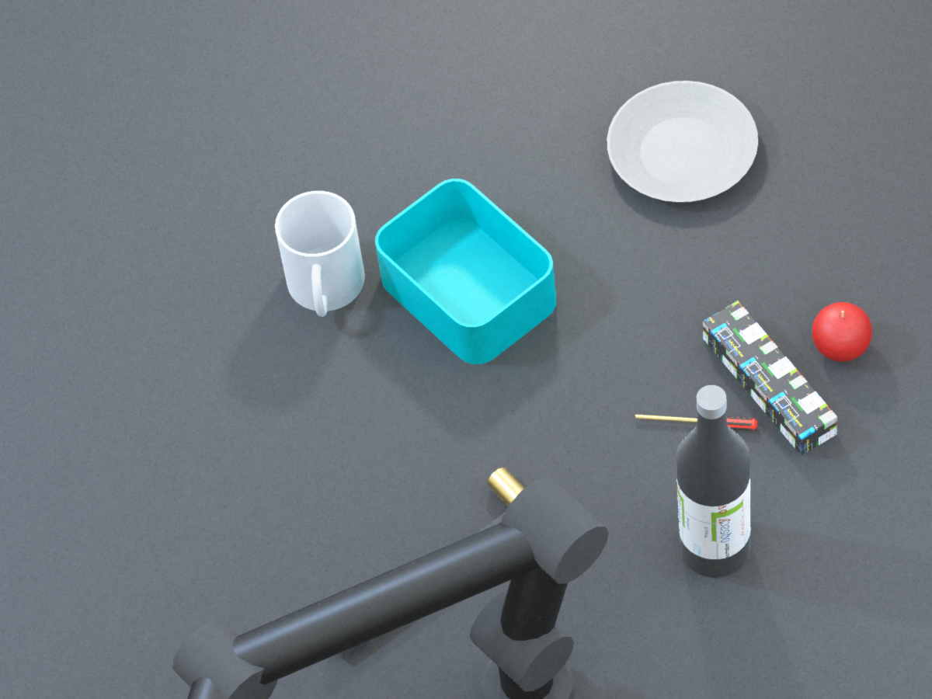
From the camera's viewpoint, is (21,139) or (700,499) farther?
(21,139)

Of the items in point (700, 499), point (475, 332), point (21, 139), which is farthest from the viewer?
point (21, 139)

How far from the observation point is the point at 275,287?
12.602ft

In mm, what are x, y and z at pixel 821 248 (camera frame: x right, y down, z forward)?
(405, -115, 3814)

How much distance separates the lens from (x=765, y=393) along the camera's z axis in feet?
12.036

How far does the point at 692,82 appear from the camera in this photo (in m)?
3.927

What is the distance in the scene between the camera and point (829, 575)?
3.582 meters

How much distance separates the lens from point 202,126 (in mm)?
3977

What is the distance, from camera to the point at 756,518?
362.7cm

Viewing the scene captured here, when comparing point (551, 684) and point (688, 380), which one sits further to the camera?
point (688, 380)

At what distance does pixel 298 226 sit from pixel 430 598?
64.9 cm

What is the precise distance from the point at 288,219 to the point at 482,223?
0.746 feet

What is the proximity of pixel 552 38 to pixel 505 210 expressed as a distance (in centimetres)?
25.7

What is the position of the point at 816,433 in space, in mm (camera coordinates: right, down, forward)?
(382, 92, 3647)

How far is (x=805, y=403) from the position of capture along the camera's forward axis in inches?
144.01

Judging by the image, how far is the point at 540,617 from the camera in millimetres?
3364

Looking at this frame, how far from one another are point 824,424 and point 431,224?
527 mm
